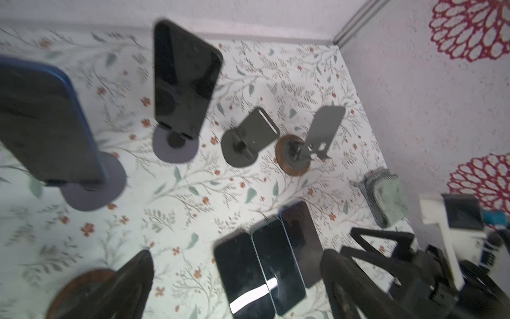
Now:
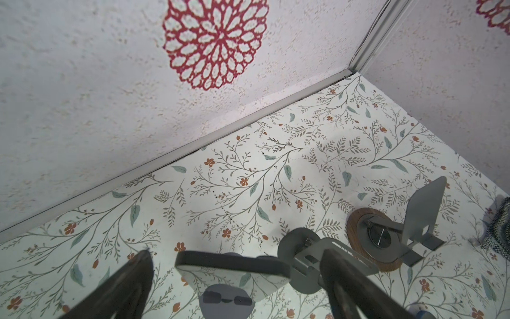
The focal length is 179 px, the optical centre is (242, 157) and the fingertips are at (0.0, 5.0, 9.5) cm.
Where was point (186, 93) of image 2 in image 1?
out of view
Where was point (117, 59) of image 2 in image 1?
out of view
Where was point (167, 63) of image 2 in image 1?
out of view
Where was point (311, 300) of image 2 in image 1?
[234, 171]
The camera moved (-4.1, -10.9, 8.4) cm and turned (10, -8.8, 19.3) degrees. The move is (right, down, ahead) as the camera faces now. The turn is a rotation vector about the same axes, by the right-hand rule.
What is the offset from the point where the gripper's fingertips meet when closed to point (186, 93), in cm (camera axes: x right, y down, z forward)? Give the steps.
In image 1: out of view, so can't triangulate
Estimated depth ≈ 28.6 cm
Right of the camera ≈ -9.1 cm
Down from the camera ≈ -9.6 cm
Offset = (right, down, depth) - fingertips = (-9.1, -9.6, 28.6) - (0.0, 5.0, 9.5) = (-9.1, -14.6, 19.1) cm
Between the fingers? no
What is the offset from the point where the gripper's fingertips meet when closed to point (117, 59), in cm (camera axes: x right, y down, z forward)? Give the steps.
In image 1: out of view, so can't triangulate
Estimated depth ≈ 19.9 cm
Right of the camera ≈ -13.9 cm
Down from the camera ≈ -10.3 cm
Offset = (right, down, depth) - fingertips = (-13.9, -10.3, 19.9) - (0.0, 5.0, 9.5) = (-13.9, -15.3, 10.4) cm
Between the fingers? no
